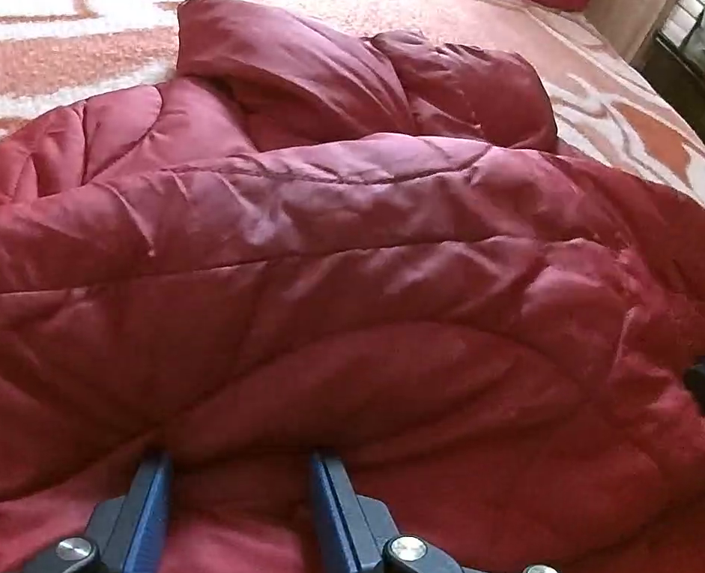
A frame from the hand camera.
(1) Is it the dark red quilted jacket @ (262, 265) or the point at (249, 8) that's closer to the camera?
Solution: The dark red quilted jacket @ (262, 265).
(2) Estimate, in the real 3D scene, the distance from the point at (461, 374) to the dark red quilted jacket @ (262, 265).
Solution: Approximately 5.5 centimetres.
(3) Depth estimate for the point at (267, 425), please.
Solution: Approximately 9.9 centimetres.
